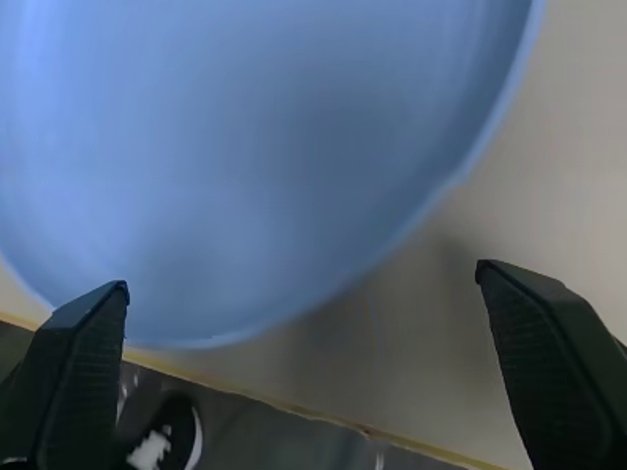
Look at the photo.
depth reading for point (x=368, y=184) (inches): 7.7
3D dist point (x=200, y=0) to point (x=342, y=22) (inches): 2.3
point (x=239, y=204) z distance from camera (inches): 8.4
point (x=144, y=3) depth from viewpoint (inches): 9.4
